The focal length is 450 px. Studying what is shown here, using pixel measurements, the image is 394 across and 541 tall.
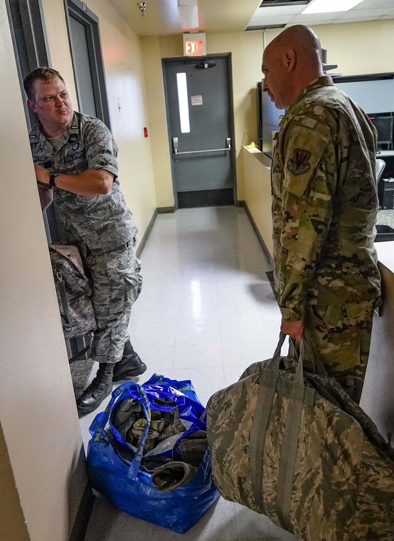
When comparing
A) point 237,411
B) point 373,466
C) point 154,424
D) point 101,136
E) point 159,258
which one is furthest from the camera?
point 159,258

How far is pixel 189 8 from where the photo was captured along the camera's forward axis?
425 centimetres

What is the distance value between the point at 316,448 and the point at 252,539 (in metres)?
0.48

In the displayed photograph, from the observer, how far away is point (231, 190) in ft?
22.1

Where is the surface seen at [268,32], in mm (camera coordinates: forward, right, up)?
(5946, 943, 3128)

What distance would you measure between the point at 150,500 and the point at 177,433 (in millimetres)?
238

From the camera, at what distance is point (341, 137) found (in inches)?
47.2

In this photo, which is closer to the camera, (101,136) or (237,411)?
(237,411)

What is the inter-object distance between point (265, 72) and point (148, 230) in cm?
410

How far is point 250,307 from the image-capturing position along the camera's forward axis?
10.4ft

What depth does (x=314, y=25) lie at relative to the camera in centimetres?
598

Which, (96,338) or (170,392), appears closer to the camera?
(170,392)

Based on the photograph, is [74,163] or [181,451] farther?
[74,163]

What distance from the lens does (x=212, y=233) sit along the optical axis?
5298mm

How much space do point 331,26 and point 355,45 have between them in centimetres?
41

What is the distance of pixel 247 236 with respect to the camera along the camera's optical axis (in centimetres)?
502

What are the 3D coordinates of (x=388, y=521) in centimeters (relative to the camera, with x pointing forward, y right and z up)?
(115, 50, -65)

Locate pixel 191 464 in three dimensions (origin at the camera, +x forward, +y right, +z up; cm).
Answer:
(150, -2, -65)

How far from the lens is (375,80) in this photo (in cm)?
558

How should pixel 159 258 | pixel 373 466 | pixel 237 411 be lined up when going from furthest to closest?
pixel 159 258
pixel 237 411
pixel 373 466

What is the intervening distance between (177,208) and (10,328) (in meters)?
5.84

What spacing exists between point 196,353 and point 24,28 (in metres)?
1.86

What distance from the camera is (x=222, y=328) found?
2869 mm
